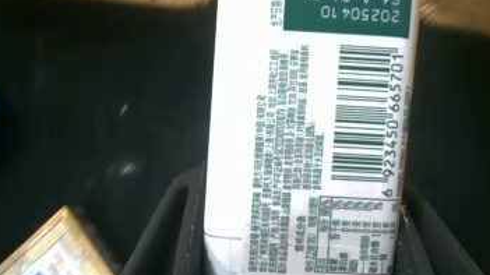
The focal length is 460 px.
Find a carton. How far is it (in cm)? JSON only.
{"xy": [314, 116], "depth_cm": 10.8}
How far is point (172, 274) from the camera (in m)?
0.103
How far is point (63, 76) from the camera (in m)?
0.284
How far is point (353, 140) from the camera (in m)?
0.108
